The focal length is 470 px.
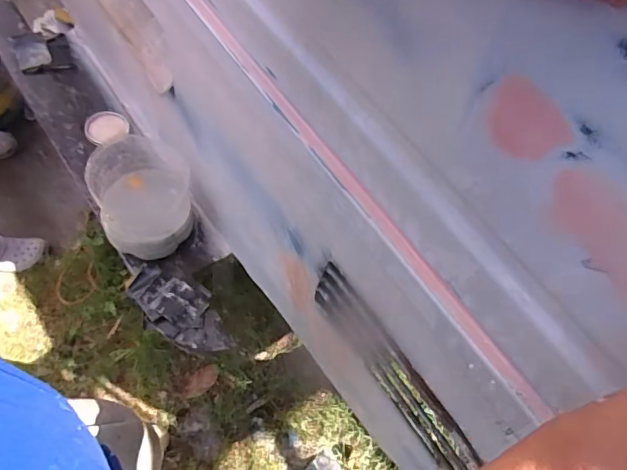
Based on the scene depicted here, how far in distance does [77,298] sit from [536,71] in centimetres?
160.9

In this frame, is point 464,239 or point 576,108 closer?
point 576,108

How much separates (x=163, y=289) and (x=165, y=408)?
626mm

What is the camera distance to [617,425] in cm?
21.1

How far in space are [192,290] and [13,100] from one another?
148.3cm

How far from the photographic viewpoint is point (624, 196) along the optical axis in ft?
0.77

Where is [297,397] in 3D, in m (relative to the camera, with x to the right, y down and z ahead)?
(-0.050, 0.495, 1.427)

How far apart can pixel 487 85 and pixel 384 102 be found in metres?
0.11

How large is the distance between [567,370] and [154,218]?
0.75 m

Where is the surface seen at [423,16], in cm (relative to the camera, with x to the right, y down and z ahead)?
(6.7, -13.3, 28.5)

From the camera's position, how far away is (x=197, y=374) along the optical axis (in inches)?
57.11

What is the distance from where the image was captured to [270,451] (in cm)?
135.7

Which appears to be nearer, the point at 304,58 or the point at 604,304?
the point at 604,304

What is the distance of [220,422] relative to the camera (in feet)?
4.45

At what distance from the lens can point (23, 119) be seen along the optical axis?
1.90m

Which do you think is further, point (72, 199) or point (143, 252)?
point (72, 199)

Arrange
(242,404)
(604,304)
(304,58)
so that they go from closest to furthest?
(604,304), (304,58), (242,404)

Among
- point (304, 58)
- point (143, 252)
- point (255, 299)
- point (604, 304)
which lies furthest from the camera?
point (255, 299)

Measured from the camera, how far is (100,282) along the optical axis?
155.0 centimetres

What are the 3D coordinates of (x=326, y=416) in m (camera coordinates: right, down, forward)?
(0.040, 0.544, 1.401)

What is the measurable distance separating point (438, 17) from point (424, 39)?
0.02m

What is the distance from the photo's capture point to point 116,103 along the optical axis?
3.657ft

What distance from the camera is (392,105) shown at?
35.6cm
